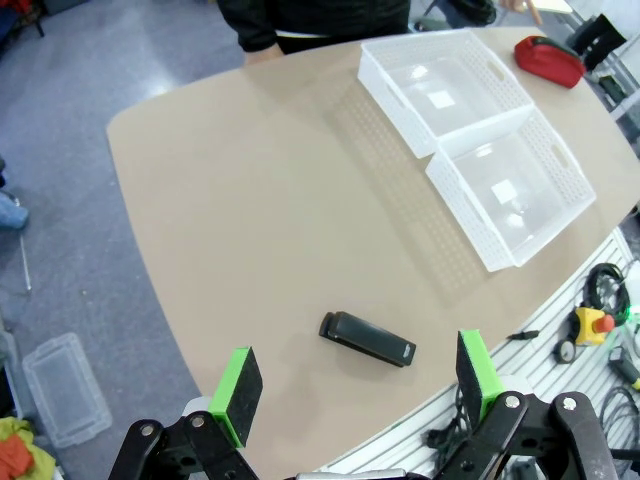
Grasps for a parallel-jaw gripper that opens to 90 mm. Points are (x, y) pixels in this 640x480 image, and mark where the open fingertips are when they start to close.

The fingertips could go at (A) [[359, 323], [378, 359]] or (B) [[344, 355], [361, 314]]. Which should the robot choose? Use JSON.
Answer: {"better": "B", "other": "too_narrow"}

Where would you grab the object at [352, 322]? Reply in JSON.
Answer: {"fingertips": [[362, 361], [376, 322]]}

